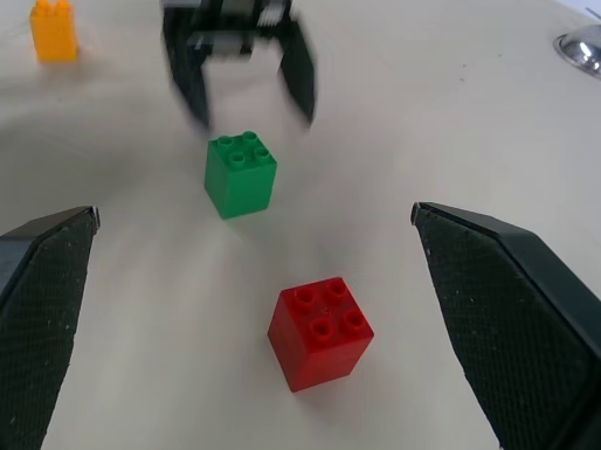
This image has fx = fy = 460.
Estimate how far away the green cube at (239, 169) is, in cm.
27.5
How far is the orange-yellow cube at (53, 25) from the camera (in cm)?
35.5
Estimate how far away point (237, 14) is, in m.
0.26
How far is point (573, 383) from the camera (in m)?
0.06
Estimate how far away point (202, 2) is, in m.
0.25
